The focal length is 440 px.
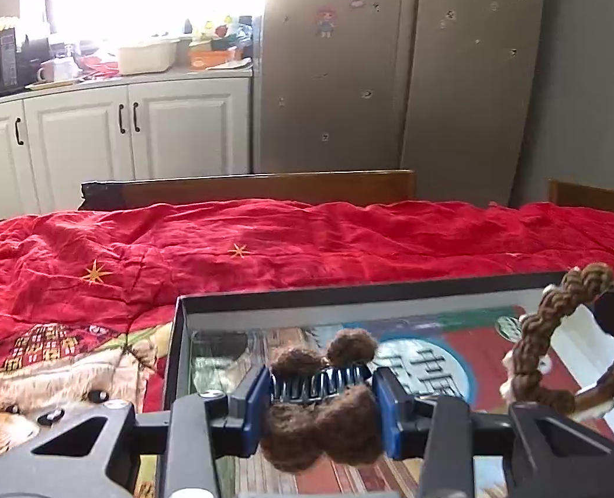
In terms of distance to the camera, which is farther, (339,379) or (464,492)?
(339,379)

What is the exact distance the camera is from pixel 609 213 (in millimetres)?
546

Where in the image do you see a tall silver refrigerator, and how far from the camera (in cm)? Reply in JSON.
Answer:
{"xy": [384, 46], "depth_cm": 117.1}

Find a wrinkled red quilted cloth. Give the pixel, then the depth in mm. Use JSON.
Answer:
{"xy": [302, 244], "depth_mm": 418}

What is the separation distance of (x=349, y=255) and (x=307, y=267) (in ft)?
0.165

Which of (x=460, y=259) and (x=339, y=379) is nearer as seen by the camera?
(x=339, y=379)

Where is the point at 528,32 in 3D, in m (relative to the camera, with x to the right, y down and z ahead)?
(0.731, -0.738, 1.192)

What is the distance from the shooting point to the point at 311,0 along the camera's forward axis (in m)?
1.077

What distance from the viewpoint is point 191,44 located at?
1.570 metres

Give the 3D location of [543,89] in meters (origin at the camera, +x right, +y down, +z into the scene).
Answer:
(0.830, -0.580, 1.306)

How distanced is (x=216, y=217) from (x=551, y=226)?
41.0 centimetres

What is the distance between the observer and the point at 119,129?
1501 millimetres

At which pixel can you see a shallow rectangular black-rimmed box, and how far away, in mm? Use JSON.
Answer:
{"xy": [384, 292], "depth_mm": 306}

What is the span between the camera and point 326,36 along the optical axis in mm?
1136

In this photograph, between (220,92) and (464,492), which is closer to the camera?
(464,492)

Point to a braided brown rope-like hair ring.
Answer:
[536,344]

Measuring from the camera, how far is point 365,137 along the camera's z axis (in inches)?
51.23

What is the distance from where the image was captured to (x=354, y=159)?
1331mm

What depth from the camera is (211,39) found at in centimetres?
156.7

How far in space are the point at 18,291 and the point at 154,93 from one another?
52.46 inches

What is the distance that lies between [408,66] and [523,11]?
0.473m
